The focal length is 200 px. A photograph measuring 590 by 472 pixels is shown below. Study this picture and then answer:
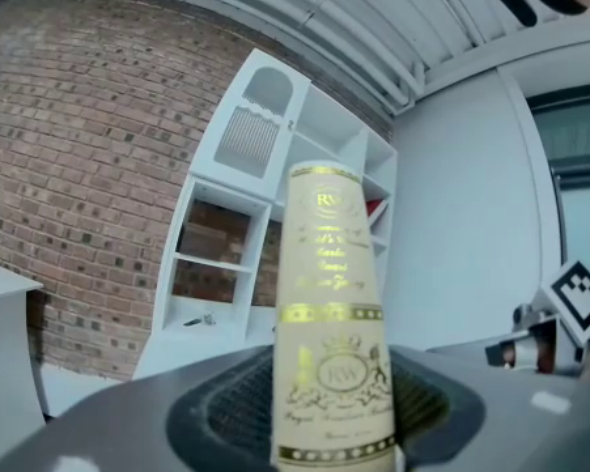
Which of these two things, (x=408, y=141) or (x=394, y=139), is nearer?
(x=408, y=141)

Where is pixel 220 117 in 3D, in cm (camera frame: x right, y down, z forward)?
(-26.9, -41.8, 63.4)

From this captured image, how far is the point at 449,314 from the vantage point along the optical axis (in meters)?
0.864

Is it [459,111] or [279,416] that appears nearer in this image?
[279,416]

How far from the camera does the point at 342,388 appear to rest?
0.067 meters

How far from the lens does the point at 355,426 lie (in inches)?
2.36

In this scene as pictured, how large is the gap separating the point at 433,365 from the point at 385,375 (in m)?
0.023

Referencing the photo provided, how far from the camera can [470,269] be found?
83.6 centimetres

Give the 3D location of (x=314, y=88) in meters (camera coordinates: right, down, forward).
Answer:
(0.078, -0.732, 0.851)

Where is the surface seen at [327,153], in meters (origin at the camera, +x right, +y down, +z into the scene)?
(0.145, -0.384, 0.872)

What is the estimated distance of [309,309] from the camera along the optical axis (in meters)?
0.087

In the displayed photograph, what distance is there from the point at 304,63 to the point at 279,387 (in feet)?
5.831

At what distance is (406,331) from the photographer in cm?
105.2

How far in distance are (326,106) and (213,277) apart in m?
1.030

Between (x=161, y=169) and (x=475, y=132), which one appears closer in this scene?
(x=161, y=169)

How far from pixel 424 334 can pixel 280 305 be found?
1.276m

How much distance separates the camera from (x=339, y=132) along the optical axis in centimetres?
109.1

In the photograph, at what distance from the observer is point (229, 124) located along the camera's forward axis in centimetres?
66.0

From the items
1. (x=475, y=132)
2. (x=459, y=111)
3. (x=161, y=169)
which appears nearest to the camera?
(x=161, y=169)

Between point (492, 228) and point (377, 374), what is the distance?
49.85 inches

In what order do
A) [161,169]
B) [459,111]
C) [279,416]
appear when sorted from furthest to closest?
[459,111]
[161,169]
[279,416]

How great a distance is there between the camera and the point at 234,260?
942 mm

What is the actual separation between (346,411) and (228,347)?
60.9cm
